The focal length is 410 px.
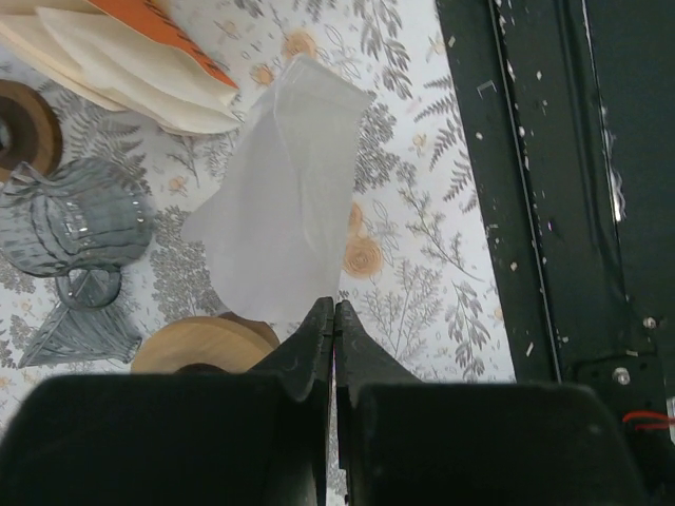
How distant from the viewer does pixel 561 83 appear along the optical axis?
1.054 feet

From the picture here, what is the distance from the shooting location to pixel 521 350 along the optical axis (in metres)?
0.391

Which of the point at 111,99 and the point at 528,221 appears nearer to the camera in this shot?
the point at 111,99

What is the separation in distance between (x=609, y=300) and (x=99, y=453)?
1.372 feet

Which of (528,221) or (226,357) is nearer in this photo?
(226,357)

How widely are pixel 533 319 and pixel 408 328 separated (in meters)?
0.116

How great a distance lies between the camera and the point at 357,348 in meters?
0.097

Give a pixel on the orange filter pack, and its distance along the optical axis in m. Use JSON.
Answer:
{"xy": [138, 43], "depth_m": 0.278}

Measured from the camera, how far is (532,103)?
0.328 m

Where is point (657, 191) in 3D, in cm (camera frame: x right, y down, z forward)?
(25.7, -5.3, 32.8)

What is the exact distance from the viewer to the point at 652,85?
309 millimetres

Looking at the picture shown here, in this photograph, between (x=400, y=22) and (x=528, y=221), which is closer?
(x=400, y=22)

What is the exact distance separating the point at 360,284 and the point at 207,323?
16.7 centimetres

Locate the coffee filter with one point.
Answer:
(283, 201)

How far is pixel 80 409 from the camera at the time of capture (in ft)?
0.107

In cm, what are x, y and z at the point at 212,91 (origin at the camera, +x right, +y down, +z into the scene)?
(-10.6, -13.9, 34.3)

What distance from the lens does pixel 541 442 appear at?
1.23 inches

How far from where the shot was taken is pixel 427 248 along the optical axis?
37.5 cm

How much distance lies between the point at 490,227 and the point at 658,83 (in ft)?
0.525
